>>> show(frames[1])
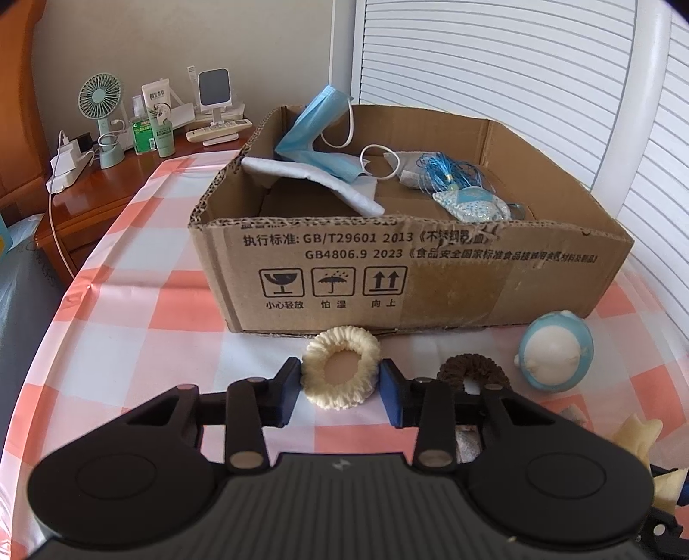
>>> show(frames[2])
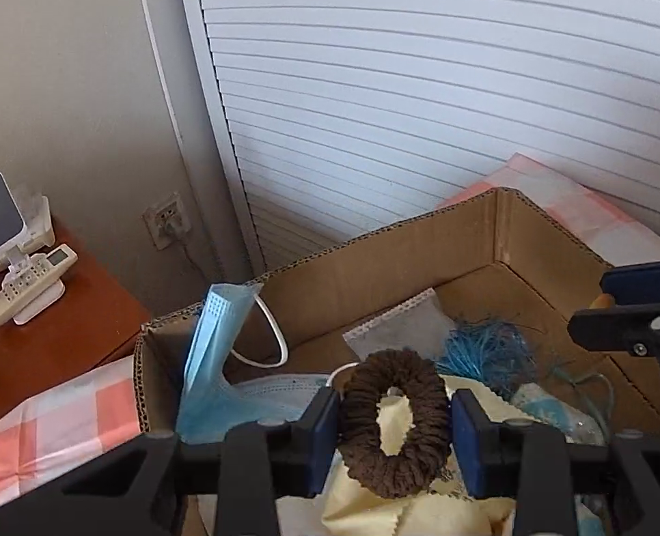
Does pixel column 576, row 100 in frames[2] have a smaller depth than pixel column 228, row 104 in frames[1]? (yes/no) yes
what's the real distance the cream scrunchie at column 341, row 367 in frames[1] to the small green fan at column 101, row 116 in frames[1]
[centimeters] approx. 67.9cm
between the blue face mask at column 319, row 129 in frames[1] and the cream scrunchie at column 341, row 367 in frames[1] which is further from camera the blue face mask
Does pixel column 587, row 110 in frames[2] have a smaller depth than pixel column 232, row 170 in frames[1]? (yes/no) no
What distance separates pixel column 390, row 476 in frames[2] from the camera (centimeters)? approx. 12.4cm
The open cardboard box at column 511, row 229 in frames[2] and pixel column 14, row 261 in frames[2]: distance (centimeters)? approx. 54.5cm
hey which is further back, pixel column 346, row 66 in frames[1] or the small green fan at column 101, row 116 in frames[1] pixel column 346, row 66 in frames[1]
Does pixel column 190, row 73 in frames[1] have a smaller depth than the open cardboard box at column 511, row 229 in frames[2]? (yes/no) no
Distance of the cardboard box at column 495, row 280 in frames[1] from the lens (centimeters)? approx. 15.0cm
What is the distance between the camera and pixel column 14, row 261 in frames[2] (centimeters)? approx. 53.2cm
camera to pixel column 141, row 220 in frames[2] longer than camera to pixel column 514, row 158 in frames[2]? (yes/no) yes
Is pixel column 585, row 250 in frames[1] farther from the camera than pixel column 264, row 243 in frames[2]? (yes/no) no
